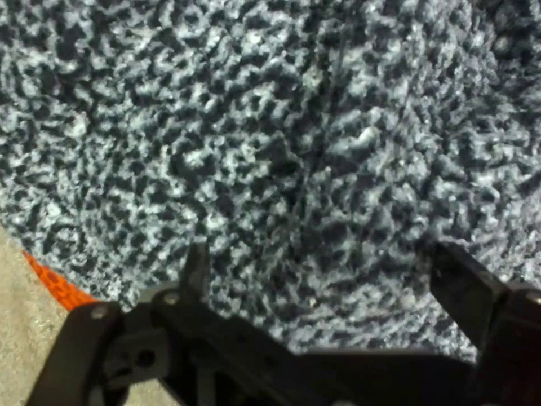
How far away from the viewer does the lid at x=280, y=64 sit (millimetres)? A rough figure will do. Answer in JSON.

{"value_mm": null}

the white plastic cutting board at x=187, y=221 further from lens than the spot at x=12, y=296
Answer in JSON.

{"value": null}

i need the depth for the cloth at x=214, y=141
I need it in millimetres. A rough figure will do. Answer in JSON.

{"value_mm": 189}

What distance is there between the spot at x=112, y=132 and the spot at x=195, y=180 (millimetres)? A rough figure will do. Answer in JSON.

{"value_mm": 54}

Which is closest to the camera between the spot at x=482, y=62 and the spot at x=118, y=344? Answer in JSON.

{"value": "spot at x=118, y=344"}

